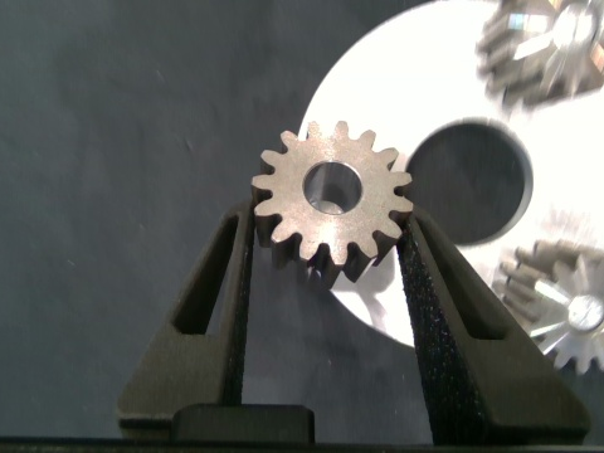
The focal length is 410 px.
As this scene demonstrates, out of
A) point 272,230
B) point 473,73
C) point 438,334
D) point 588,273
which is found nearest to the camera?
point 438,334

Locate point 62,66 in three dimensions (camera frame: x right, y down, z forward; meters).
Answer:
(-0.103, -0.069, 0.170)

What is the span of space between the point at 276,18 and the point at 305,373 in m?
0.153

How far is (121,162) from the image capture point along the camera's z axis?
0.173 metres

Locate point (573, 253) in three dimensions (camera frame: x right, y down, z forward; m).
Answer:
(0.098, 0.010, 0.149)

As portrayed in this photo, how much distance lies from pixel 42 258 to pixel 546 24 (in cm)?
21.9

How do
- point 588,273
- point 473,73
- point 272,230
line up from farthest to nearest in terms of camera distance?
point 473,73, point 588,273, point 272,230

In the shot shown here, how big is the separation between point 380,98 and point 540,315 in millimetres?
101

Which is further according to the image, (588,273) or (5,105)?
(5,105)

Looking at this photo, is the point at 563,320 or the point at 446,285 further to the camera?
the point at 563,320

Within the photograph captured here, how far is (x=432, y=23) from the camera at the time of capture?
0.164 meters

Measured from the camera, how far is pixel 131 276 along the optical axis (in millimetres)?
178

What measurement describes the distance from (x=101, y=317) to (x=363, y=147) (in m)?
0.138

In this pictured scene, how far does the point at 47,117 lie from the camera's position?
0.564 feet

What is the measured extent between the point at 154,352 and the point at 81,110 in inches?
5.53

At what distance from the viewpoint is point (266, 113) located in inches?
6.73

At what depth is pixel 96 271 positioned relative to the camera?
0.584 ft

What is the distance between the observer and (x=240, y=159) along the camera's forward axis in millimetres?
173

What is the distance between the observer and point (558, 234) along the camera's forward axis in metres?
0.171

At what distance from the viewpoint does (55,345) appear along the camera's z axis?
0.182 m

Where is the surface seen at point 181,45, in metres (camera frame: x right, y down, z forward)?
(-0.051, -0.076, 0.169)

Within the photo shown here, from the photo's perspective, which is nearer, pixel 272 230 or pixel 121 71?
pixel 272 230

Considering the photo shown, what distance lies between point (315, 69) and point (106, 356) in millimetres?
157
